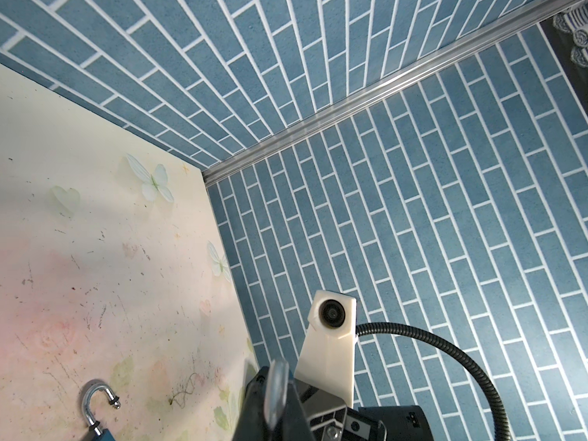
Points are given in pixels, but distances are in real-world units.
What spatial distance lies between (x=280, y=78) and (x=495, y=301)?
2.099ft

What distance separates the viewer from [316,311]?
0.191 metres

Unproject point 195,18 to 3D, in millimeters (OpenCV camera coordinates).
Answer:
(-133, -247, 355)

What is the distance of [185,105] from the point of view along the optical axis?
1.601 ft

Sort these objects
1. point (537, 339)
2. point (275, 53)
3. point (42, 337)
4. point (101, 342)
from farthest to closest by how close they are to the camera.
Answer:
point (537, 339) > point (275, 53) > point (101, 342) > point (42, 337)

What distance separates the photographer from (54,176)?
0.996 feet

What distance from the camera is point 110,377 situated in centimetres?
27.7

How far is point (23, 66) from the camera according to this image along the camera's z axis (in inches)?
12.36

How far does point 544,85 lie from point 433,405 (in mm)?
697

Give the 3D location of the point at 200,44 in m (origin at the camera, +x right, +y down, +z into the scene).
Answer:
(-0.139, -0.238, 0.390)

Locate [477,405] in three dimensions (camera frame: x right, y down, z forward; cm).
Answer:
(40.9, 38.9, 59.6)

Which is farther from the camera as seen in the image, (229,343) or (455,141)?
(455,141)

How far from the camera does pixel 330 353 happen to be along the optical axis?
0.589 feet

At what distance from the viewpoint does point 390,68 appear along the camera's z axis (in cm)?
65.6

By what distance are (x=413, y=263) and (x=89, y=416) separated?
2.133 feet

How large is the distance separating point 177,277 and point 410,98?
66.0 cm

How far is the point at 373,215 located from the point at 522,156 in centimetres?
31.9

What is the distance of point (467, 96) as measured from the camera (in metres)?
0.662

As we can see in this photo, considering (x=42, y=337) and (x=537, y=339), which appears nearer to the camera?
(x=42, y=337)

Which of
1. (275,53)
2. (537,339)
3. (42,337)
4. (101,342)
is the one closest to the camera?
(42,337)

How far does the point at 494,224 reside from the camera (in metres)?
0.624

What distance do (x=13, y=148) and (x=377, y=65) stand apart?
25.60 inches

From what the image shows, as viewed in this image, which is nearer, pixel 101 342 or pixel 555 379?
pixel 101 342
